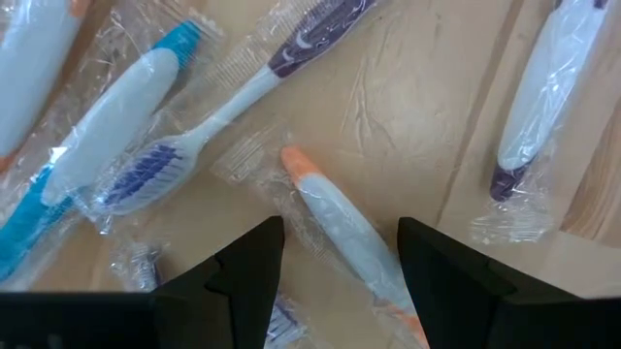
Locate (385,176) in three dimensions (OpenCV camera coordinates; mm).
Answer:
(24, 0, 101)

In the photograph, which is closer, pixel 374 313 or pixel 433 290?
pixel 433 290

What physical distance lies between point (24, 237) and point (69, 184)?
0.02 m

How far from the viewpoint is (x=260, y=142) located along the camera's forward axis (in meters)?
0.10

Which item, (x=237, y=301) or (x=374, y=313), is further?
(x=374, y=313)

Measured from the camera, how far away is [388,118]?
0.10 m

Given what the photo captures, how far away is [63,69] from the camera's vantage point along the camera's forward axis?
0.09m

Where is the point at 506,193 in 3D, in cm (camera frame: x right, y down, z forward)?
(6.3, 0.5, 9.9)

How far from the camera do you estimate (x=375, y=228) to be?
4.08 inches

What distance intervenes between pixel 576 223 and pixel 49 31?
17.4 centimetres

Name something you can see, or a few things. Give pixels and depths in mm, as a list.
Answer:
- orange-tipped brush (334,218): 99 mm

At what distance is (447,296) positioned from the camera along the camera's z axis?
74mm

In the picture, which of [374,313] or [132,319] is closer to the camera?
[132,319]

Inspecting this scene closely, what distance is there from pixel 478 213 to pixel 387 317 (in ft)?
0.15

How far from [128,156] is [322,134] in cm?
5.8

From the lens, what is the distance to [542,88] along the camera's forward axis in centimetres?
9.2

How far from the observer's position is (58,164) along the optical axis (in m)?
0.09

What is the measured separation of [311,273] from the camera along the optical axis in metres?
0.11
